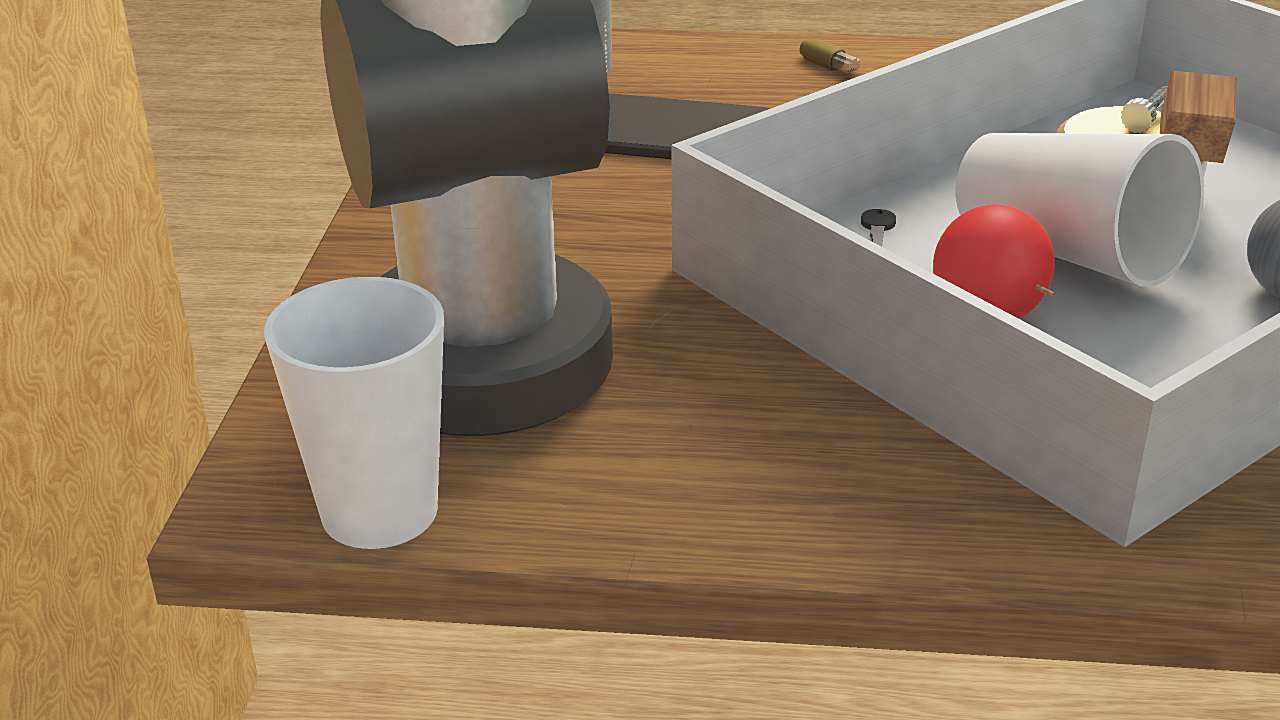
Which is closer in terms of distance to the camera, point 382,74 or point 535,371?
point 382,74

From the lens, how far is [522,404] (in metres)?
0.734

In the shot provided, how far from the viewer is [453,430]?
2.418 feet

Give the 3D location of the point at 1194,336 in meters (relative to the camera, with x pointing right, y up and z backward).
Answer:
(0.278, 0.012, -0.800)

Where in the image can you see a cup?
[366,408]

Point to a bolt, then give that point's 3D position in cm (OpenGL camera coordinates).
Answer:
(1142, 112), at (28.6, 14.1, -90.6)

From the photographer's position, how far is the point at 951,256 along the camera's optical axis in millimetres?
785

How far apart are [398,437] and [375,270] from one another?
24.8 cm

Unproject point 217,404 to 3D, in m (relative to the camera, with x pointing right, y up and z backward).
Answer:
(-0.527, -0.055, -1.988)

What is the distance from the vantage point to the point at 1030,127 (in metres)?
1.004

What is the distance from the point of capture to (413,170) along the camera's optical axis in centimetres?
67.3

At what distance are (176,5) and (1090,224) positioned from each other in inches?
105.22

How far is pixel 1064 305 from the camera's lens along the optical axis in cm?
82.7

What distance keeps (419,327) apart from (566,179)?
30.8 centimetres

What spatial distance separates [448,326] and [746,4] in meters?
2.469

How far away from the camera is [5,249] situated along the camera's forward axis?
104.0 cm

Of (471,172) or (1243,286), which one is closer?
(471,172)

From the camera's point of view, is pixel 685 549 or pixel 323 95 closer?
pixel 685 549

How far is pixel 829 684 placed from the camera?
1.572 meters
